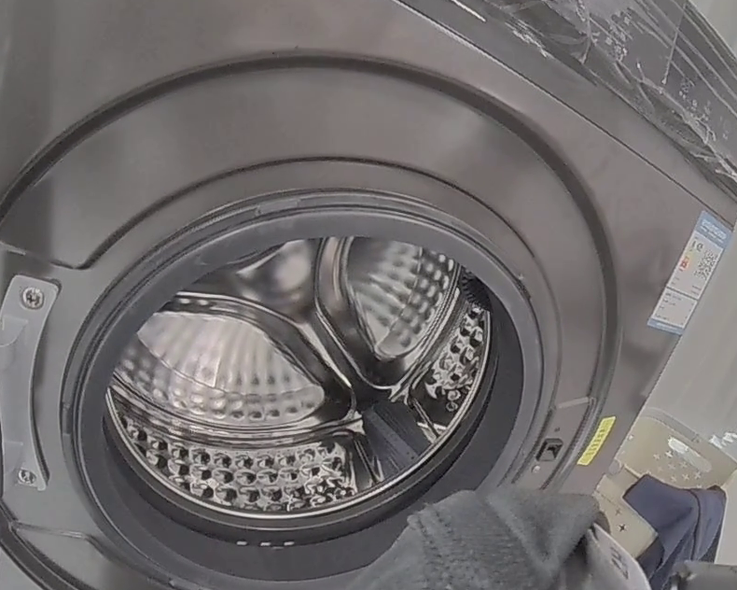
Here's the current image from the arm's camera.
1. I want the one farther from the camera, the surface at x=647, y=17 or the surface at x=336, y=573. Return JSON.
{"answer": "surface at x=336, y=573"}
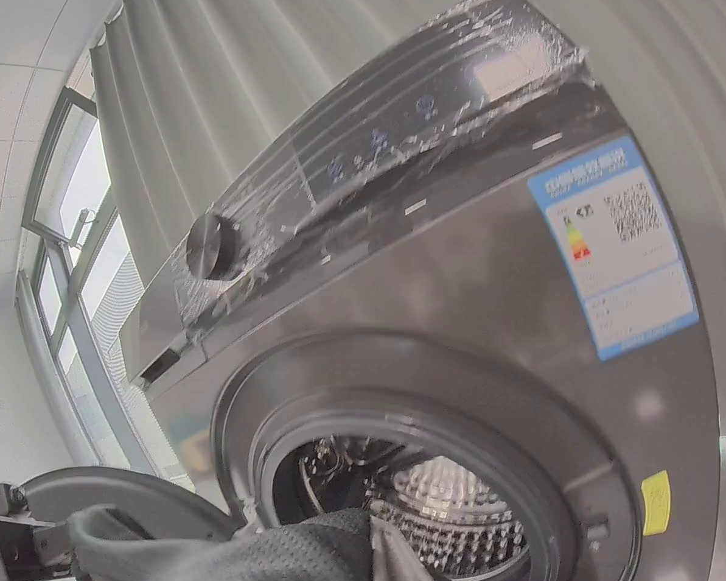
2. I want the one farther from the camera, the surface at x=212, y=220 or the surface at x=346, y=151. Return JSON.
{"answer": "surface at x=212, y=220"}
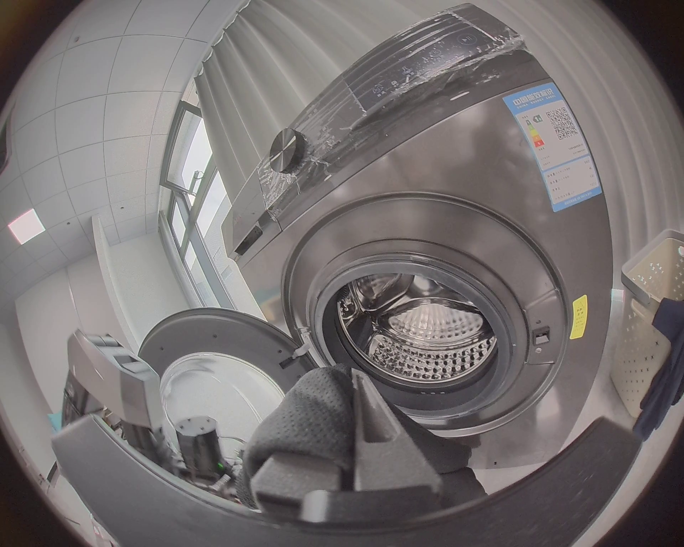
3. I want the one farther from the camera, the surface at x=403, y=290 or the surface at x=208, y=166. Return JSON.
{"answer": "surface at x=208, y=166"}
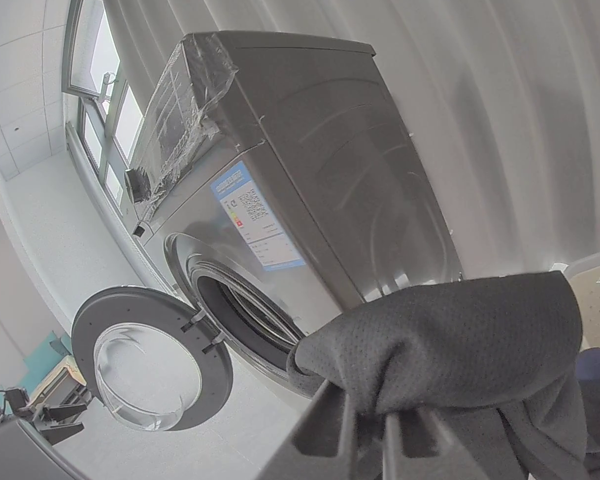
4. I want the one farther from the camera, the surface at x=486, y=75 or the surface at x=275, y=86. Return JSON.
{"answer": "surface at x=486, y=75"}
